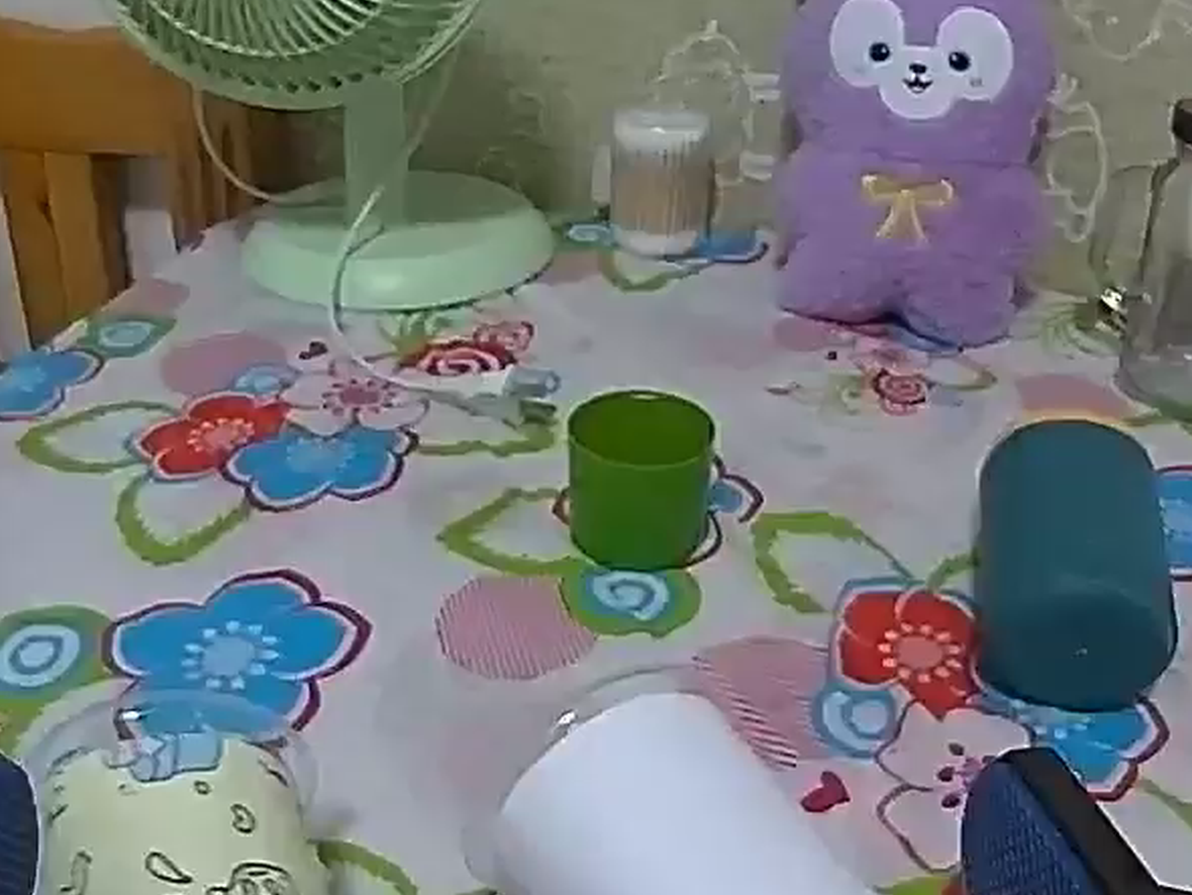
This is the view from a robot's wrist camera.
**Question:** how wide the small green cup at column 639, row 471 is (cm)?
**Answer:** 5 centimeters

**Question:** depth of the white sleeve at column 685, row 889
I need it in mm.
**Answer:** 239 millimeters

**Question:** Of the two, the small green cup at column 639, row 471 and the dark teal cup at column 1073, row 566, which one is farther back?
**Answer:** The small green cup

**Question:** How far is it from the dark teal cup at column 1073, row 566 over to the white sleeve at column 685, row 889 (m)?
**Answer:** 0.18 meters

